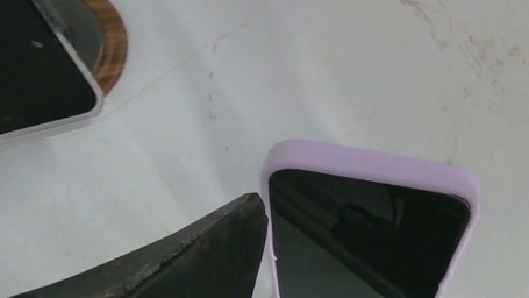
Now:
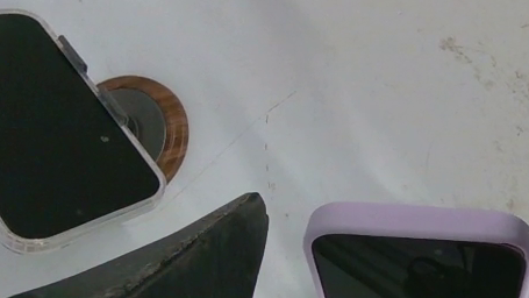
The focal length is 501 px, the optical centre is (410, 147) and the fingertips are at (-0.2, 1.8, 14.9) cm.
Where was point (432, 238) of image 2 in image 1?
[386, 183]
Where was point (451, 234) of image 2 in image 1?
[404, 181]
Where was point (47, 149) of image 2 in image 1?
out of view
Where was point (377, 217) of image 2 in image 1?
[338, 158]
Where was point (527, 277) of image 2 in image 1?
[469, 226]
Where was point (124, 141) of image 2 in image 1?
[60, 51]
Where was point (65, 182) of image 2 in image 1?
out of view
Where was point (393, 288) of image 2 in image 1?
[321, 231]
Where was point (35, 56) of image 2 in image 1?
out of view
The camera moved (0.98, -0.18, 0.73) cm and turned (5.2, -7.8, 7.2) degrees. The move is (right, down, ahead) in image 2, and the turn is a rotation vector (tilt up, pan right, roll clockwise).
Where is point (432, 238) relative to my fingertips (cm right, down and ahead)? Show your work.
Same point in image 1: (386, 183)
Lens distortion: small
Without the rotation = (386, 183) rotated by (-5.2, 7.8, -7.2) degrees = (462, 228)
Parallax in x = 462 - 432 = 30 px
Pixels from centre = 462 - 410 = 52 px
Depth = (focal length * move right - pixels from centre * move ahead) / parallax = (501 * 0.98 - 52 * 0.73) / 30 = (490.98 - 37.96) / 30 = 453.02 / 30 = 15.1 cm
Right of the camera = (x - centre x) * depth / focal length = (432 - 410) * 15.1 / 501 = 0.7 cm
Down from the camera = (y - centre y) * depth / focal length = (238 - 147) * 15.1 / 501 = 2.7 cm
Offset = (right, down, depth) - fingertips = (0.7, 2.7, 15.1) - (-0.2, 1.8, 14.9) = (0.9, 0.9, 0.2) cm
Between the fingers? yes
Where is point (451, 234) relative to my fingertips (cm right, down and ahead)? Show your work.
Same point in image 1: (404, 181)
Lens distortion: small
Without the rotation = (404, 181) rotated by (-5.2, 7.8, -7.2) degrees = (480, 224)
Parallax in x = 480 - 451 = 29 px
Pixels from centre = 480 - 410 = 70 px
Depth = (focal length * move right - pixels from centre * move ahead) / parallax = (501 * 0.98 - 70 * 0.73) / 29 = (490.98 - 51.1) / 29 = 439.88 / 29 = 15.2 cm
Right of the camera = (x - centre x) * depth / focal length = (451 - 410) * 15.2 / 501 = 1.2 cm
Down from the camera = (y - centre y) * depth / focal length = (234 - 147) * 15.2 / 501 = 2.6 cm
Offset = (right, down, depth) - fingertips = (1.2, 2.6, 15.2) - (-0.2, 1.8, 14.9) = (1.4, 0.8, 0.3) cm
Between the fingers? yes
